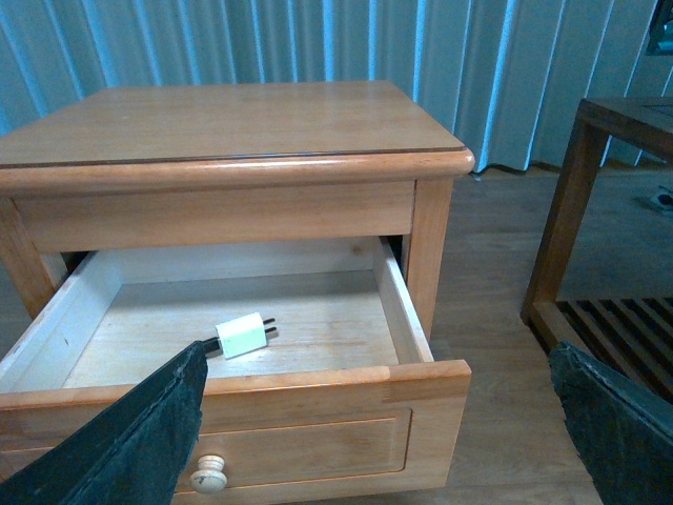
Question: Check this for me: is the charger wider than 0.02 m? Write 1 for yes and 0 for no.
Answer: 1

Question: Which vertical direction in the frame gets the charger over to the round pale knob?
Answer: Down

Question: To get to the charger, which way along the depth axis does the round pale knob move, closer to the camera or farther from it?
Answer: Farther

